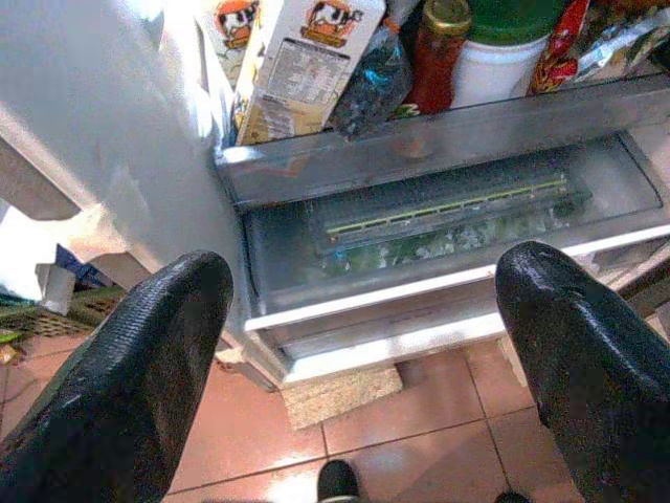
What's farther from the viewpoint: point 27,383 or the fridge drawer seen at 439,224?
Point 27,383
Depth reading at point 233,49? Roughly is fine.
37 cm
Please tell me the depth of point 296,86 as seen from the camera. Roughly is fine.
32 cm
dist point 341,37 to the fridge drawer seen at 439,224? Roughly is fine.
23 cm
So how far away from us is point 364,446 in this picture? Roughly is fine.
70 cm
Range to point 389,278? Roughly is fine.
44 cm
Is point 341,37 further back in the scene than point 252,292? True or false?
False
